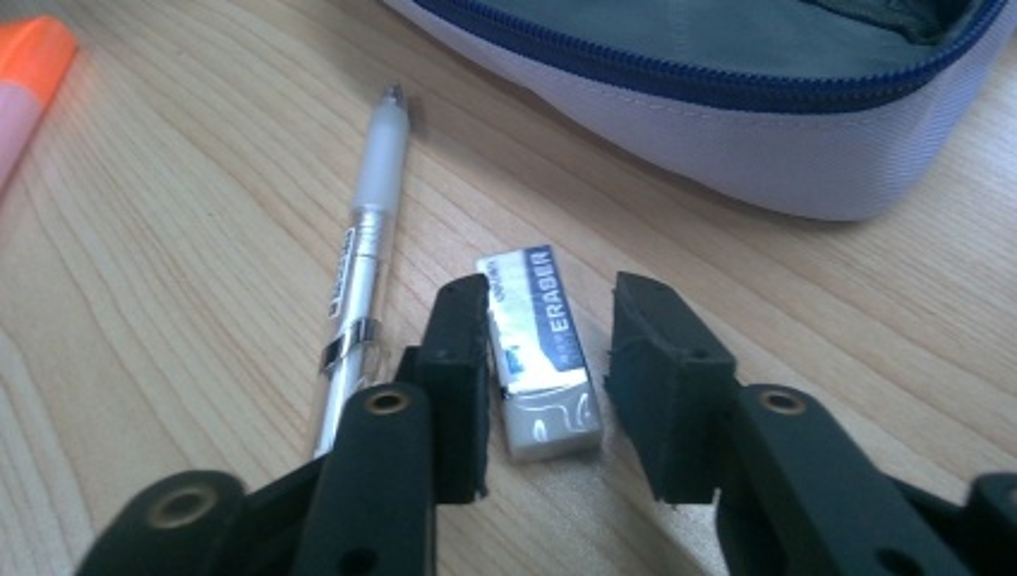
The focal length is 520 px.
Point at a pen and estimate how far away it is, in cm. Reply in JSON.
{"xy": [351, 356], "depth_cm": 10.8}
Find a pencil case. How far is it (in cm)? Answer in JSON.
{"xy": [792, 102], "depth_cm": 9.4}
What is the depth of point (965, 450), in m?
0.097
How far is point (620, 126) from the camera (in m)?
0.119
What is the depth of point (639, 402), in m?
0.079
